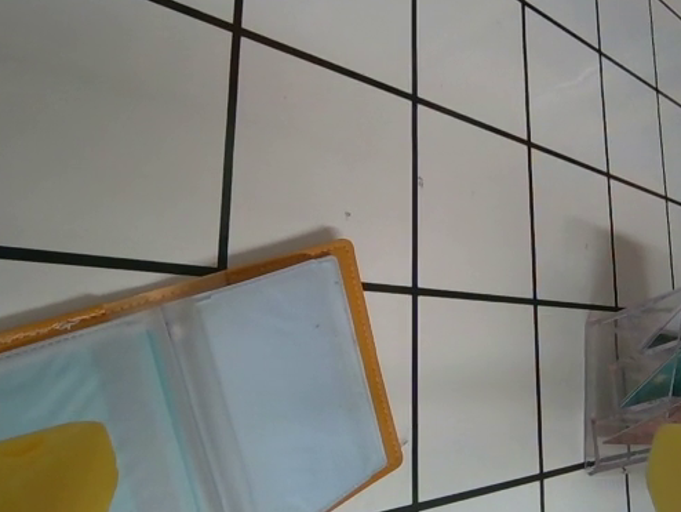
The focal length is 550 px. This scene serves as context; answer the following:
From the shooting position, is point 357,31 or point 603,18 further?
point 603,18

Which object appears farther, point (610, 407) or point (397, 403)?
point (610, 407)

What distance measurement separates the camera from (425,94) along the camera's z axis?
28.6cm

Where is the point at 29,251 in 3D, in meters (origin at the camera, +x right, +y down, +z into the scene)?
(-0.095, -0.001, 0.172)

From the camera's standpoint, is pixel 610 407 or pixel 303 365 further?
pixel 610 407

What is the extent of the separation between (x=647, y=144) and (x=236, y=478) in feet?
1.386

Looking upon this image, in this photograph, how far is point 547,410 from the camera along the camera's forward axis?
0.317 m

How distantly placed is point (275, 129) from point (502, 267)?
0.155 meters

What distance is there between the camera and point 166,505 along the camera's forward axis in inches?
7.08

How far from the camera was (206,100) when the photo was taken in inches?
8.36

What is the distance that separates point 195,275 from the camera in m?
0.202

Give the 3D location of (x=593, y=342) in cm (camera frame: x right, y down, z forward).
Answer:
(16.7, 5.7, 35.0)

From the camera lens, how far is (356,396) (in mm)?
228

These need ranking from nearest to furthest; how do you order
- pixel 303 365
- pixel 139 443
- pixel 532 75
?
pixel 139 443 < pixel 303 365 < pixel 532 75

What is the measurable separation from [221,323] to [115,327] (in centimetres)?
3.5

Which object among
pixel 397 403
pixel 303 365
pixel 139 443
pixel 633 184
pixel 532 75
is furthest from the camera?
pixel 633 184

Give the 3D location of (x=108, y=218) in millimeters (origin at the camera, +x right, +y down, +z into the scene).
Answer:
(-78, -13, 187)

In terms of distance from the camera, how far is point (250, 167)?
220mm

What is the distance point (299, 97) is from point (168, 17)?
0.060 meters

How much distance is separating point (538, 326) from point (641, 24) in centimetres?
32.4

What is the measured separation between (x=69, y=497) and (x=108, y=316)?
0.337 ft

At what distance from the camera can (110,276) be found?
0.608 ft

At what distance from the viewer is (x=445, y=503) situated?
261 millimetres
